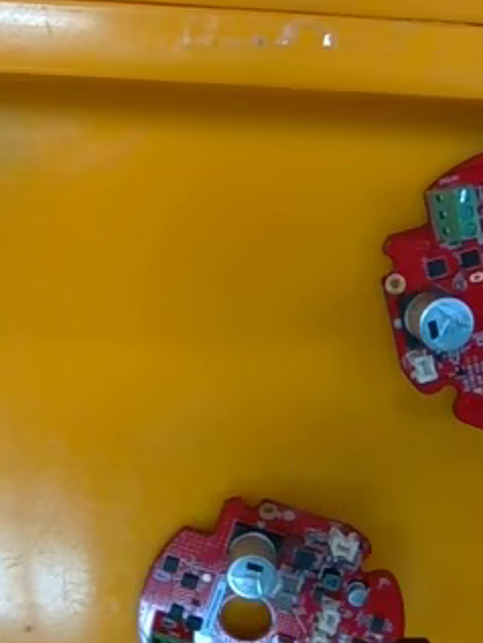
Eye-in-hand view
Say the depth of point (x=362, y=327). 259 mm
How far would I have to move to get from point (x=362, y=327) to the circuit board at (x=270, y=621) in a straight line? 108 mm
Between point (x=159, y=207) and the circuit board at (x=270, y=621), which is at greater depth? The circuit board at (x=270, y=621)
So how far away from us is point (x=7, y=402) in this picture? 253 mm
Tell me the distance between the camera and point (x=459, y=63). 172 mm
how far between point (x=459, y=63) and point (x=159, y=207) 99 mm
What's the straight distance from point (x=303, y=581) over to point (x=339, y=234)? 118 mm
